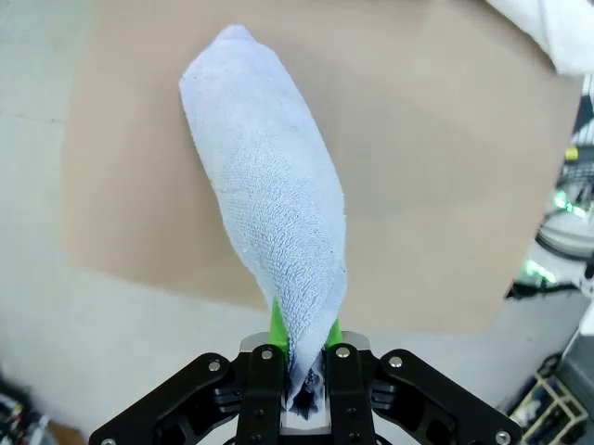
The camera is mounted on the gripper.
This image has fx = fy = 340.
- So how far is the surface at (323, 332) from the surface at (286, 364)?
- About 0.8 inches
- So how far is the surface at (499, 134) from the surface at (66, 203)?
- About 19.3 inches
- So how far is the surface at (100, 369) from the surface at (30, 165)?
- About 42.0 inches
- What's the camera-distance offset of the surface at (117, 314) beyond the surface at (30, 165)?
- About 11.5 inches
- please estimate depth for the surface at (100, 369)
- About 56.5 inches
- For this image, determine the depth of the surface at (286, 364).
- About 4.3 inches
- So how far away from us is the surface at (323, 332) in this picture?
- About 4.7 inches
- Give the depth of the surface at (499, 134) relative to the camera.
- About 13.2 inches
